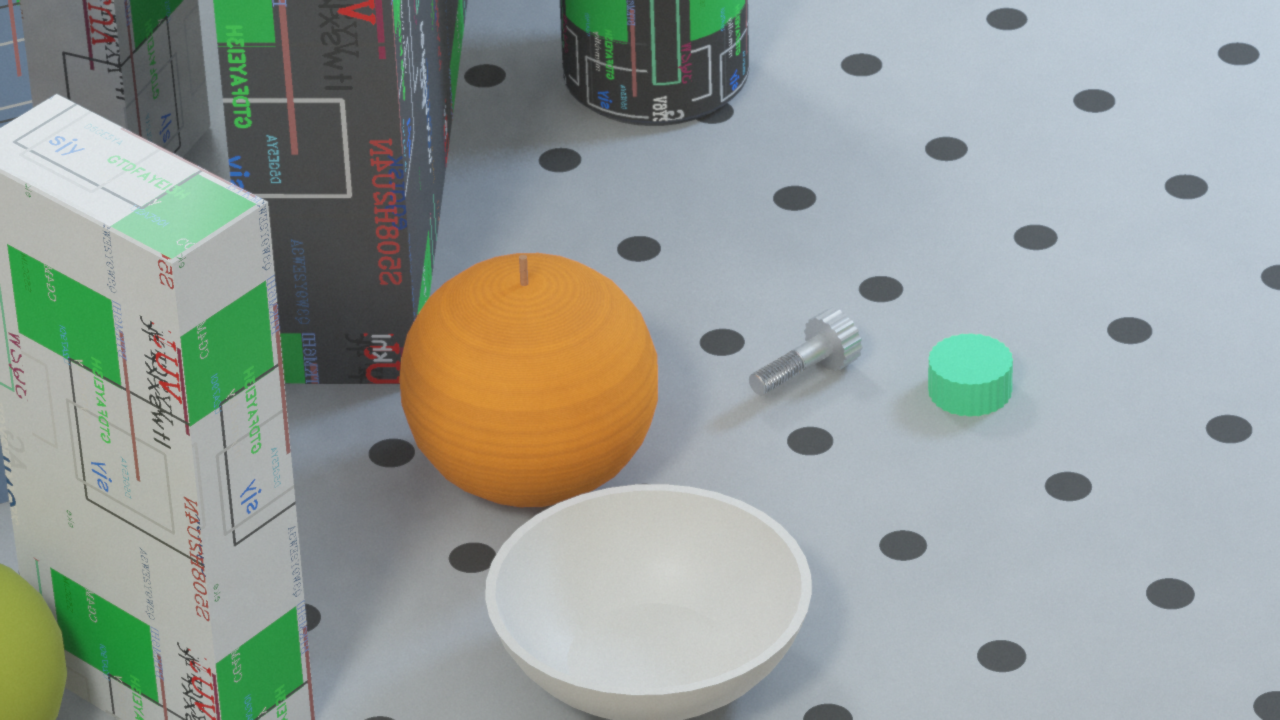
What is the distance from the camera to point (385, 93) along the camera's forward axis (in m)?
1.487

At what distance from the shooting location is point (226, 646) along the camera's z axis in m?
1.376

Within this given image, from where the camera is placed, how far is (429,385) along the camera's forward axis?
146.9 cm

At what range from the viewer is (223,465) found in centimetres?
134.1

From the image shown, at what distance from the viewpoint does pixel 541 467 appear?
4.808 ft

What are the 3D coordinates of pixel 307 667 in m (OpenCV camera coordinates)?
(-0.098, 0.091, 1.411)

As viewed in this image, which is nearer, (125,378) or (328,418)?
(125,378)

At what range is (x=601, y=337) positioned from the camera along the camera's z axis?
1466 mm

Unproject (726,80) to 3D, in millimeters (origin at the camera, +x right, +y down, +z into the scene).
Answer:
(30, -98, 1668)

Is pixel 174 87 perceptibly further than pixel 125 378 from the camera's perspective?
Yes

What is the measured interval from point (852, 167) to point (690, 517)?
22.7 cm

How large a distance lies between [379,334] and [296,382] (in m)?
0.035

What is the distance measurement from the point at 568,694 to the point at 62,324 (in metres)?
0.186

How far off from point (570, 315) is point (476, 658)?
0.109 metres

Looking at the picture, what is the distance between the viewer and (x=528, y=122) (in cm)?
167.5

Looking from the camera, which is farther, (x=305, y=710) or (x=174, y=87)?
(x=174, y=87)

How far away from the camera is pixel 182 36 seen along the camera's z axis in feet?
5.381

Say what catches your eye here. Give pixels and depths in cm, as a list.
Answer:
- cap (970, 374): 153.2 cm
- bowl (648, 600): 146.0 cm
